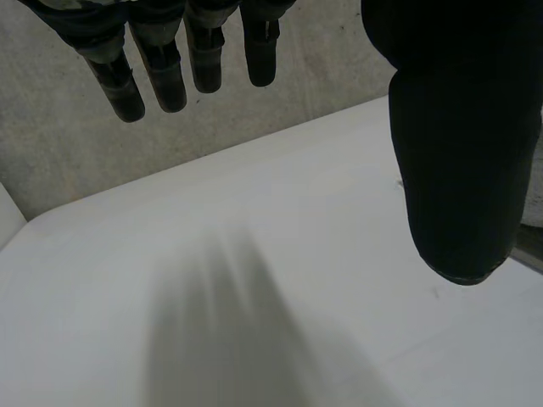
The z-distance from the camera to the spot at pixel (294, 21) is 0.61 m.
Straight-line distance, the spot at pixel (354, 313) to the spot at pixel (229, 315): 0.08 m.
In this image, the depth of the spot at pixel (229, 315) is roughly 0.22 m.
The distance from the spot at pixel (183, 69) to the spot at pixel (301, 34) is 0.23 m.
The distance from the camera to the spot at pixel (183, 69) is 0.58 m.
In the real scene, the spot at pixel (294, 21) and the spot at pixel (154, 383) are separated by 0.62 m, point to point.
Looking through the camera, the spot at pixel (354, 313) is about 0.19 m away.
